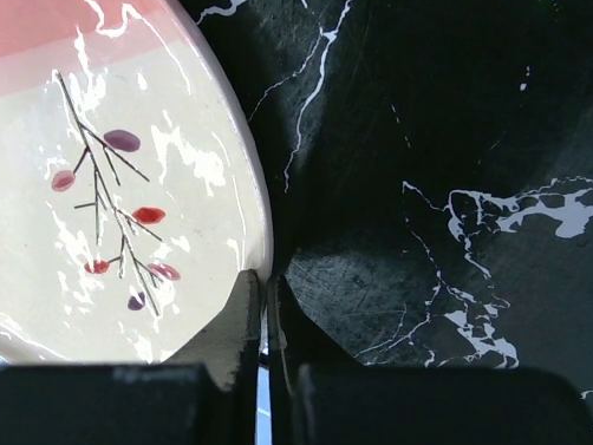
the point at (x=464, y=32) observed depth (centimetres): 11.1
the point at (x=358, y=327) distance to camera (centimetres): 16.5
the point at (x=475, y=82) depth value (centimetres): 11.5
